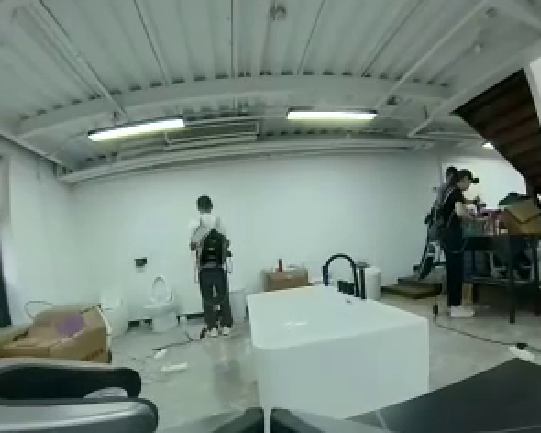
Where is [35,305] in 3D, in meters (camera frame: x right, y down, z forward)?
(-3.267, 1.067, 3.017)

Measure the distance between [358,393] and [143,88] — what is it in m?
3.734

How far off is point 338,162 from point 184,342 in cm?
394.5

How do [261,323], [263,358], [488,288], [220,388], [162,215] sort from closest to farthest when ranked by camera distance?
[263,358] < [261,323] < [220,388] < [488,288] < [162,215]

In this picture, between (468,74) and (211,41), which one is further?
(468,74)

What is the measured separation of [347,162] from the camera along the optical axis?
5097 mm

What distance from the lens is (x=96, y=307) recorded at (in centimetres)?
251.2

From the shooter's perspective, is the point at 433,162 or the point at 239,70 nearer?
the point at 239,70

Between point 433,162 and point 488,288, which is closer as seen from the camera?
point 488,288

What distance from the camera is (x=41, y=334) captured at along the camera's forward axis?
1.987 m

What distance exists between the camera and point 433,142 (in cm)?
492.3

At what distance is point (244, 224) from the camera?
4.740 meters

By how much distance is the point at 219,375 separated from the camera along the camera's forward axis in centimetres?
213.9

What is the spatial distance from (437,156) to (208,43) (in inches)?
187.87

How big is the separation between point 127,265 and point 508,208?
18.557ft

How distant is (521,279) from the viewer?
262.1cm

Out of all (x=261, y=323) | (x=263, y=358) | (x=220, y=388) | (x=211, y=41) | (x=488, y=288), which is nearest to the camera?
(x=263, y=358)

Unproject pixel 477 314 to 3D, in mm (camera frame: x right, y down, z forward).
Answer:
(2535, 1067, 2782)

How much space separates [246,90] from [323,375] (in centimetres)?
320.5

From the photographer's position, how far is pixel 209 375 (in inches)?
84.14

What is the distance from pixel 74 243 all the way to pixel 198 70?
138.61 inches

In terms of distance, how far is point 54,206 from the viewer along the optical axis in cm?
391.2

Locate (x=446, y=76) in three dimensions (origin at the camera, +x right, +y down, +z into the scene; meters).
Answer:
(2.370, -2.022, 3.436)
